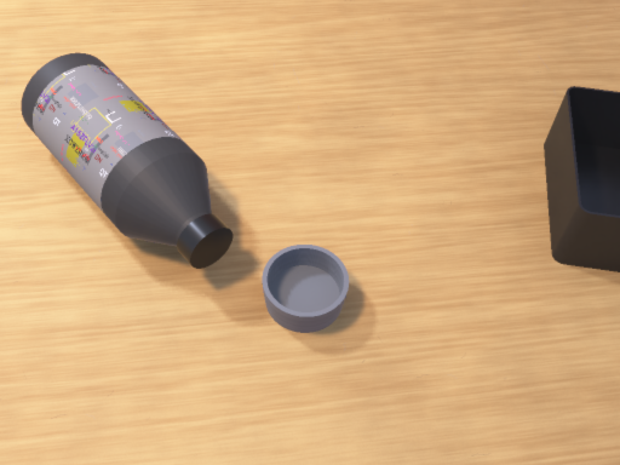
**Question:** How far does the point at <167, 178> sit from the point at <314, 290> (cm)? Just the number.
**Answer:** 10.7

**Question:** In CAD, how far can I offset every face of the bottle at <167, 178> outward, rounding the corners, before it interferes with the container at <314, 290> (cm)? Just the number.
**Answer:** 2.4

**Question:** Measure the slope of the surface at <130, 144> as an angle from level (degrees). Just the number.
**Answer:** 9

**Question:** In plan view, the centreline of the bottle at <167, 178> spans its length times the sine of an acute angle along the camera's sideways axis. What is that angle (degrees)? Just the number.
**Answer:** 45

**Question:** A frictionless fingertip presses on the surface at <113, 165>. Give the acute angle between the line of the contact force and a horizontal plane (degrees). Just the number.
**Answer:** 54

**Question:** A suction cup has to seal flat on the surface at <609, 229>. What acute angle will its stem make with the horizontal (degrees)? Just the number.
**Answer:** 0

